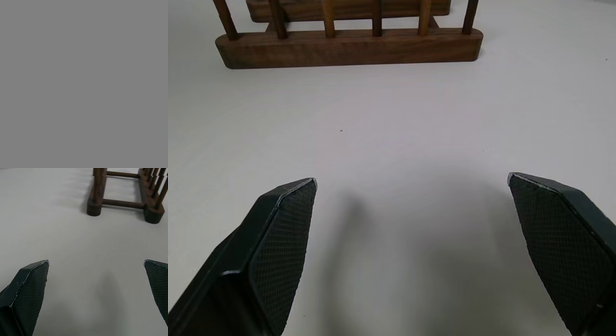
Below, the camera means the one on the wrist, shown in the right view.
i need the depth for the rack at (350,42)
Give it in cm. about 21.0 cm
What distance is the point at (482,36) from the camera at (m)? about 0.214 m
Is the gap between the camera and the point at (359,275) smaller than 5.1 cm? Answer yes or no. no
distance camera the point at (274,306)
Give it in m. about 0.065 m
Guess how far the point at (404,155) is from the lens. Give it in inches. about 5.9 in
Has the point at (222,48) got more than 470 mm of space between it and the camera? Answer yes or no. no
